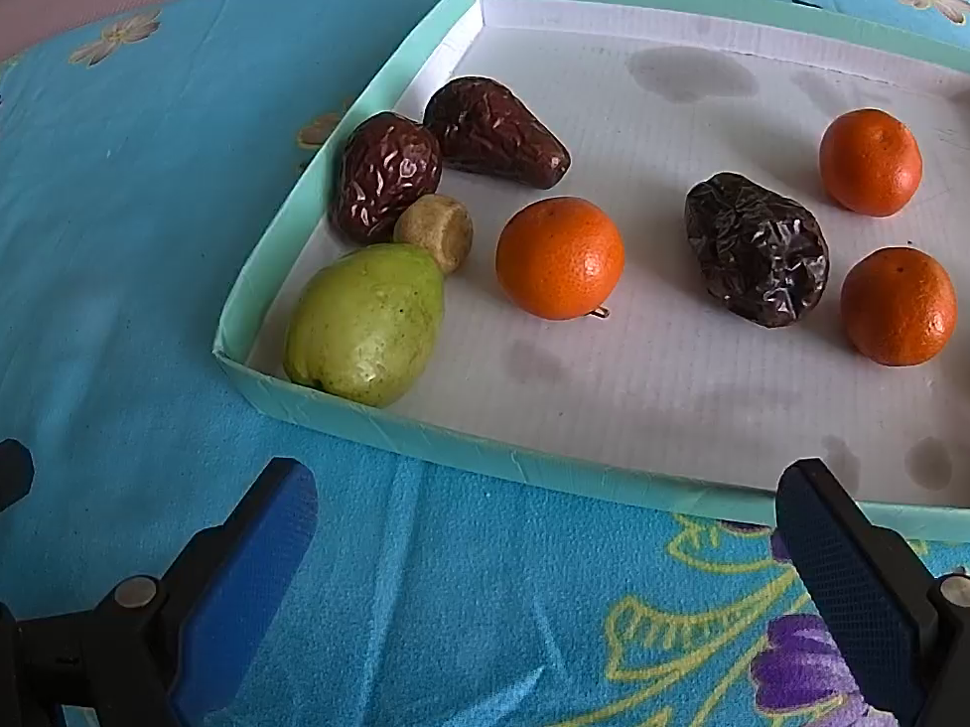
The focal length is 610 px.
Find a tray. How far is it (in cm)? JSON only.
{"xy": [680, 405], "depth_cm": 16.1}
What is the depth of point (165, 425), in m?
0.162
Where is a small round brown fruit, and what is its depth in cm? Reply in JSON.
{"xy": [437, 221], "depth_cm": 17.8}
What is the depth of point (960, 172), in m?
0.215
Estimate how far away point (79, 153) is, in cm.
26.4
